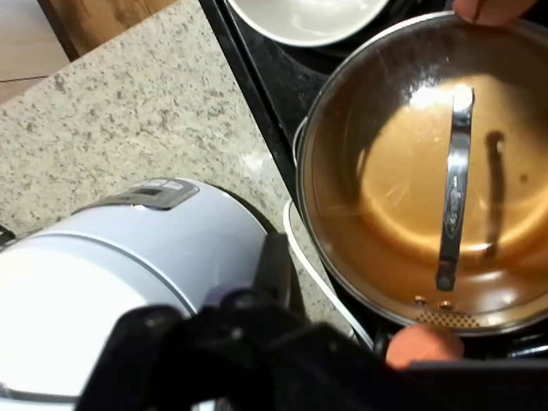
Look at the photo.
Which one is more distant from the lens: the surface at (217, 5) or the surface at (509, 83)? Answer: surface at (217, 5)
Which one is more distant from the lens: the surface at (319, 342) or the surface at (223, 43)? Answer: surface at (223, 43)
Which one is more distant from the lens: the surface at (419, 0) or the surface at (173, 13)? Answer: surface at (173, 13)
